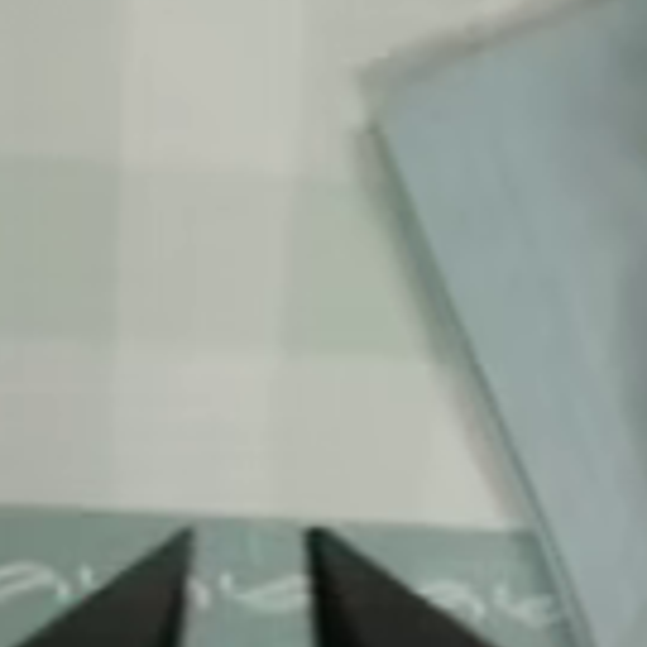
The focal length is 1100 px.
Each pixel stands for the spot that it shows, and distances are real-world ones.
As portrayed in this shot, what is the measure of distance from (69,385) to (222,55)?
92 millimetres

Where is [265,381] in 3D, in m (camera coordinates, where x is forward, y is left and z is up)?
(0.286, 0.015, -0.015)

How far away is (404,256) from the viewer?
0.283 metres

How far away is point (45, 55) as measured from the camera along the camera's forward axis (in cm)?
26.0

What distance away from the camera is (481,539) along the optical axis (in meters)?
0.302

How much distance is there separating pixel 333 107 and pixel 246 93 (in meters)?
0.022

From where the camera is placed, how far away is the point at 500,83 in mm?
275

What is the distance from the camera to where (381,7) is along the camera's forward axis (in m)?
0.269

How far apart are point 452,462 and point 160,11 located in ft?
0.454

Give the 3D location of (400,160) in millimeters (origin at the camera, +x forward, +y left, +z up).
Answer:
(277, -19, 41)

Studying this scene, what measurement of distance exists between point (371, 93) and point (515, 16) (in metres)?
0.039

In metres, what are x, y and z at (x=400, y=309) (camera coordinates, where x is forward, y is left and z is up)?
(0.287, -0.020, 0.004)

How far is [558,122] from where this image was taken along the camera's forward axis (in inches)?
10.97

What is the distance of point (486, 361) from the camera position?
0.948 ft

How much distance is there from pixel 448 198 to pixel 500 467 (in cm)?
7.4

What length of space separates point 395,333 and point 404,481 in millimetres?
41

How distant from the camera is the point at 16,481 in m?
0.282

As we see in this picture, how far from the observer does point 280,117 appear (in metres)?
0.272
